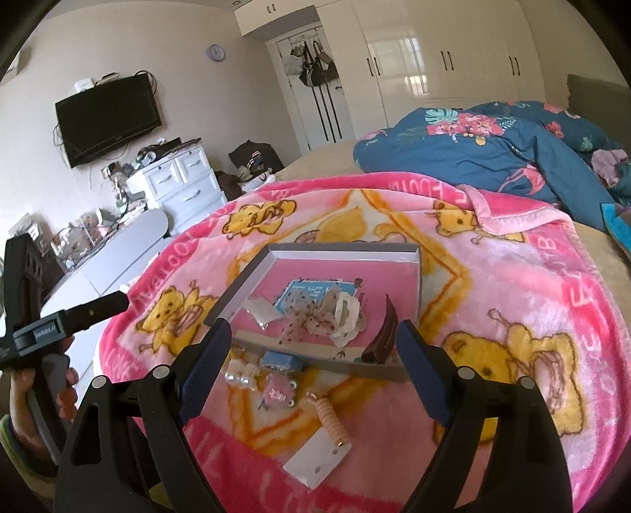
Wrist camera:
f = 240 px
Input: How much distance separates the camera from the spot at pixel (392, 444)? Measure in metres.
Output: ~0.180 m
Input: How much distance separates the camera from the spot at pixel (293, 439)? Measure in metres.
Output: ~0.211 m
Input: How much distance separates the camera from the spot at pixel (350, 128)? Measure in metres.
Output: ~2.987 m
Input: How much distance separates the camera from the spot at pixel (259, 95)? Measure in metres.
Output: ~2.484 m
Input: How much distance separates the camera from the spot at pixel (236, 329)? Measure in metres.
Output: ~0.374 m
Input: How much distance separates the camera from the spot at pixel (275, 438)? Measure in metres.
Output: ~0.214 m
